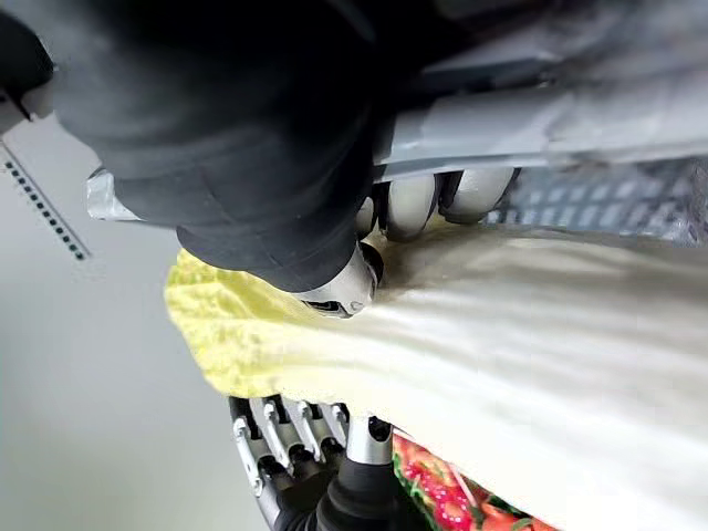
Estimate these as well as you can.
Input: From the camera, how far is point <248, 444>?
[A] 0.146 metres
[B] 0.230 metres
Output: B
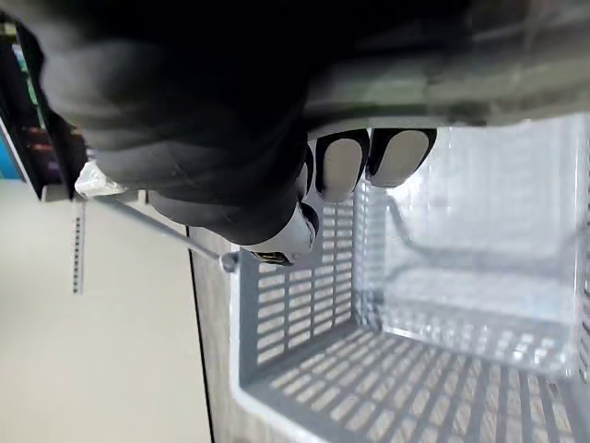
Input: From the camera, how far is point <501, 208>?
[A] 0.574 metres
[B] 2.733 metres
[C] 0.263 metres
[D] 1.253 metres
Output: C
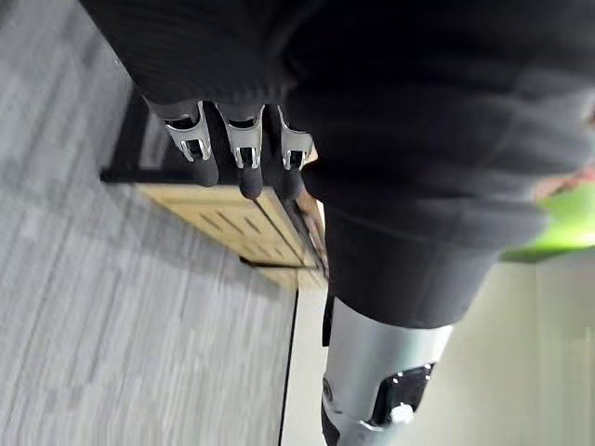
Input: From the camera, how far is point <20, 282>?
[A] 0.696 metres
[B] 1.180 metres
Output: A
